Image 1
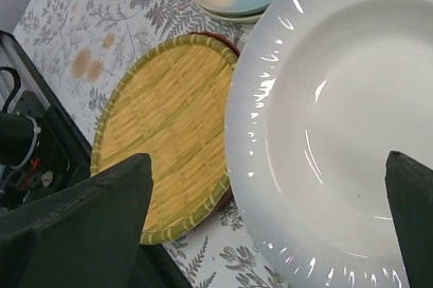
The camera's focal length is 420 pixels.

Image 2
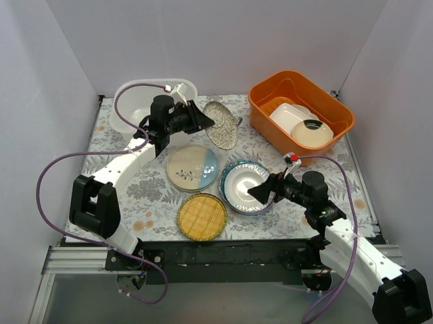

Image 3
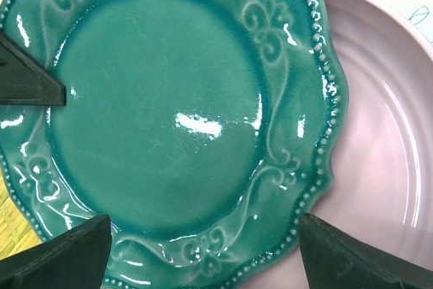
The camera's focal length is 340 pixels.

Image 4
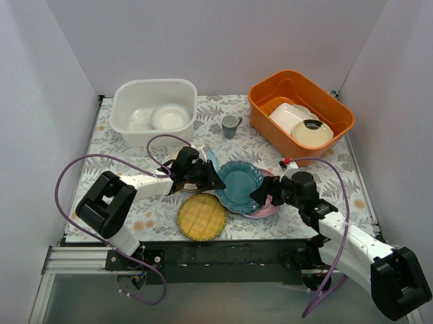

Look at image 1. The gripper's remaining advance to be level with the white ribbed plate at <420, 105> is 5.4 centimeters.
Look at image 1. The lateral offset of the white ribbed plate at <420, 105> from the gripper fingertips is 7.5 centimeters to the right.
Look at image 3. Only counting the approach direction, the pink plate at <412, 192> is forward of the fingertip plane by 1.5 centimeters.
